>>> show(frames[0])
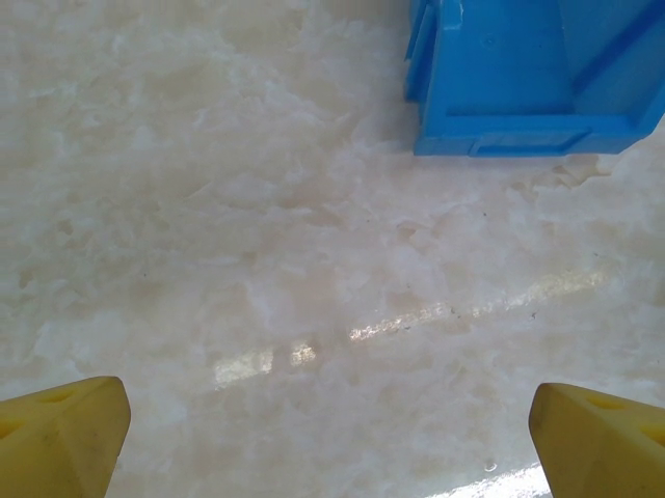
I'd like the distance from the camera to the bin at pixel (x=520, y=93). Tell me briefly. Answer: 0.334 meters from the camera.
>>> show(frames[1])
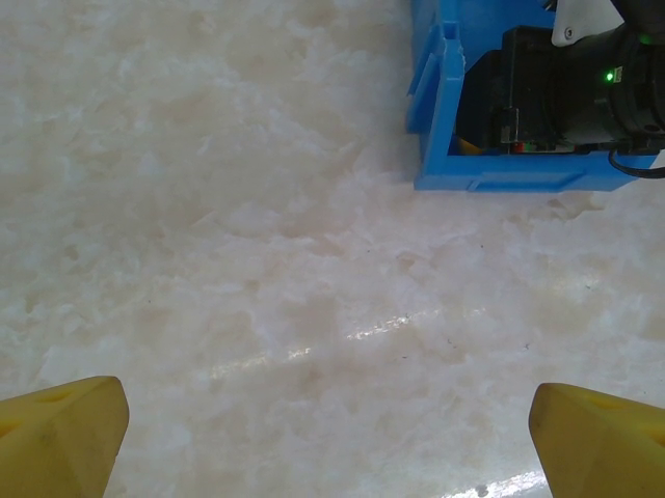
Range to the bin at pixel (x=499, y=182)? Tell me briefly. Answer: Maybe 0.297 meters.
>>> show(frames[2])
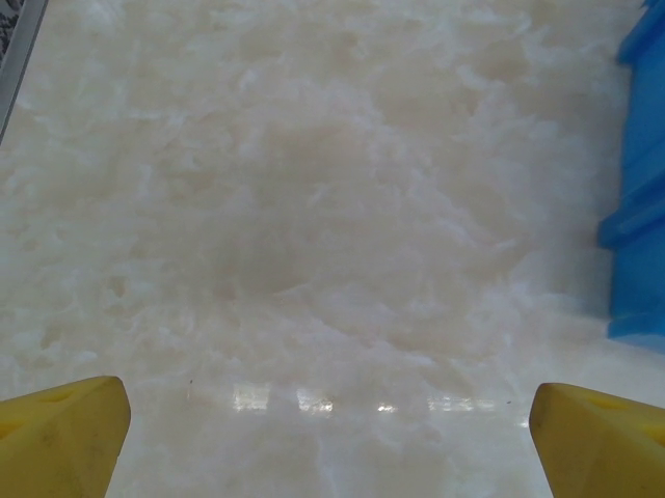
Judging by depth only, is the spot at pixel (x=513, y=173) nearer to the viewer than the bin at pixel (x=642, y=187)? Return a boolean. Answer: false
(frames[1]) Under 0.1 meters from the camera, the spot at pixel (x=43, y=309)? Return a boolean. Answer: false
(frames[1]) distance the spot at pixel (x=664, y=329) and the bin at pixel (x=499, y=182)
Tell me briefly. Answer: ~0.176 meters
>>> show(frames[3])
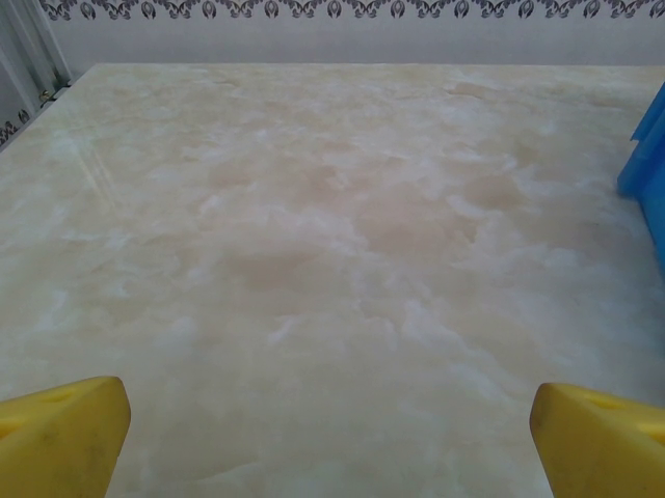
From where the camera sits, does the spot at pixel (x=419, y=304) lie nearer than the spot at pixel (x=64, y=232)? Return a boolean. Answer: true
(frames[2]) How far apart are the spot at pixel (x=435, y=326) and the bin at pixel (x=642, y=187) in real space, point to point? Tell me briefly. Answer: approx 0.124 meters
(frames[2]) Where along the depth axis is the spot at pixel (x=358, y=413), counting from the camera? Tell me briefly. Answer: Around 0.221 meters.
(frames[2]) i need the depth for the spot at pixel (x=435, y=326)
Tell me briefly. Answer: 0.232 meters or so.
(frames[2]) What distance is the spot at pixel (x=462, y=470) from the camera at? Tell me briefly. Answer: Somewhere near 0.209 meters.
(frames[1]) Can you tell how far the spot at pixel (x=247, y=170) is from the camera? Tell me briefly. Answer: The spot at pixel (x=247, y=170) sits about 0.337 meters away.
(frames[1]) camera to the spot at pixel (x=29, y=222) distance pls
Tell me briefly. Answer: Depth: 0.328 meters.
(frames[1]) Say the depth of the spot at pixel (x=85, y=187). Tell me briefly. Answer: Depth: 0.334 meters.
